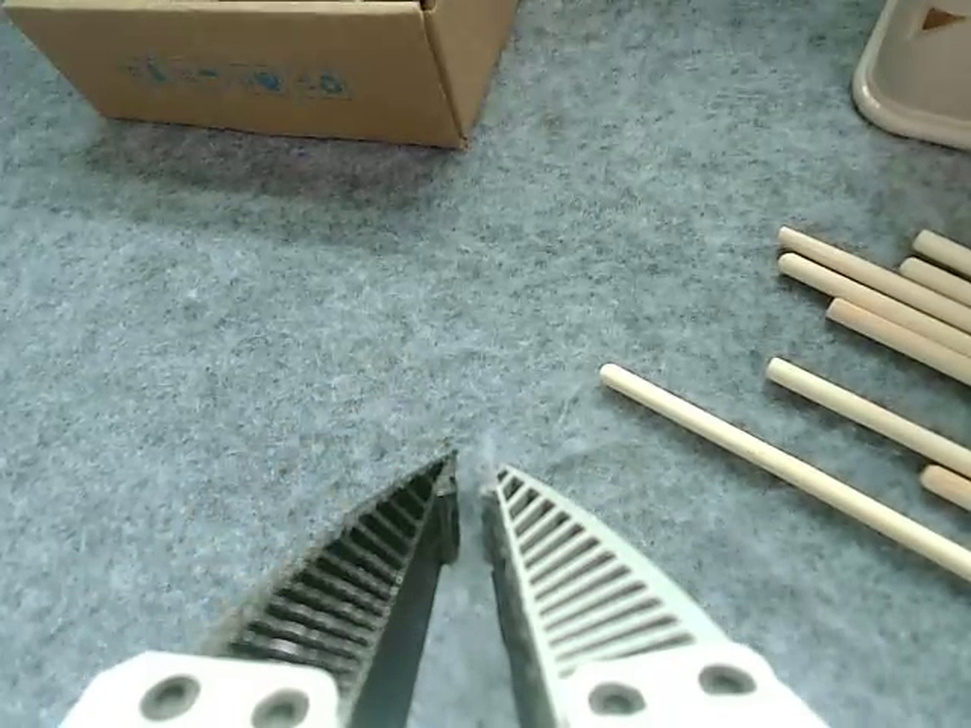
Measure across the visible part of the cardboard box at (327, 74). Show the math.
Actual span ~ 14.5 cm
Opposite edges: (61, 74), (493, 74)
Apparent span = 493 - 61 = 432 px
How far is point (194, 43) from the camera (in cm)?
20.1
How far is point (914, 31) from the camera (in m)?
0.17
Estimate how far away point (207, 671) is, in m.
0.07
